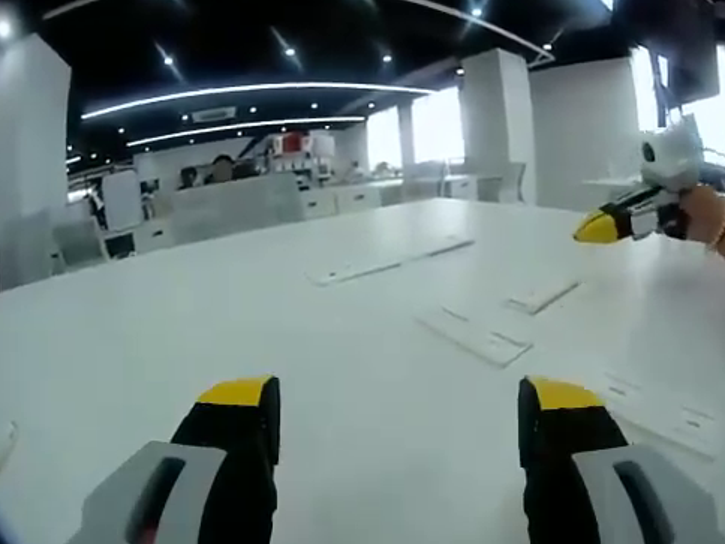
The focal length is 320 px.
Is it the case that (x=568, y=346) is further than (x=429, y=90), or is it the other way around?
(x=429, y=90)

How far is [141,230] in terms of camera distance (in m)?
1.871

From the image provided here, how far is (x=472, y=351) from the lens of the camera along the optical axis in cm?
24.5

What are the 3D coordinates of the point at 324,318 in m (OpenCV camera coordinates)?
(-0.043, 0.051, 0.348)

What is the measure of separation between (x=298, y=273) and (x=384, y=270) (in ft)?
0.483

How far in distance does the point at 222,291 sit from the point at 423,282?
0.315m

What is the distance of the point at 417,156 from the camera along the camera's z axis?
5281 millimetres

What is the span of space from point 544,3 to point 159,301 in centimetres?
414.7

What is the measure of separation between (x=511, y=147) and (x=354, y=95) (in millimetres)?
3108

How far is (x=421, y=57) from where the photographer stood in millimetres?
3885

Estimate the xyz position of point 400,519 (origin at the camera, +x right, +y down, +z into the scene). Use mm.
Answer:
(14, 115, 113)

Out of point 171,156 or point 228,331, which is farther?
point 171,156

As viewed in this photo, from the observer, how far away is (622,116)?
105.98 inches

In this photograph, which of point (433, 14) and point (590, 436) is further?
point (433, 14)

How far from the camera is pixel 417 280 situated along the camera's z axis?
439 millimetres

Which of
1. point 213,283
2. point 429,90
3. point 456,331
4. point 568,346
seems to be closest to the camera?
point 568,346

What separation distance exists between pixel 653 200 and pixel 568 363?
0.773 feet

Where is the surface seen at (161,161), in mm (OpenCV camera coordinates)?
(-3947, -2026, 4931)

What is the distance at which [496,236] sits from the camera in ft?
2.087

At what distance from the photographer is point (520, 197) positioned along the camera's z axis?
347.7 cm

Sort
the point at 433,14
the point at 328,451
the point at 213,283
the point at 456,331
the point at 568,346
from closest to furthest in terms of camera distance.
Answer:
the point at 328,451 → the point at 568,346 → the point at 456,331 → the point at 213,283 → the point at 433,14

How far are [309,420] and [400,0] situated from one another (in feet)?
12.599

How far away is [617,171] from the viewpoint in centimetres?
297.1
